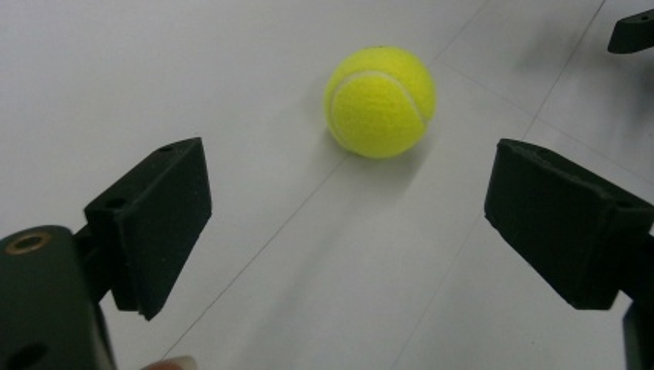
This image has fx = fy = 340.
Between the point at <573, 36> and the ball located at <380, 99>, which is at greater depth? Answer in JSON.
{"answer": "point at <573, 36>"}
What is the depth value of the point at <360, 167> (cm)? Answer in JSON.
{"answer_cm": 22.5}
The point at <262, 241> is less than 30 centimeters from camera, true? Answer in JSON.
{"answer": true}
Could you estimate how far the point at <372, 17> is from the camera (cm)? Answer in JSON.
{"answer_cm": 30.2}
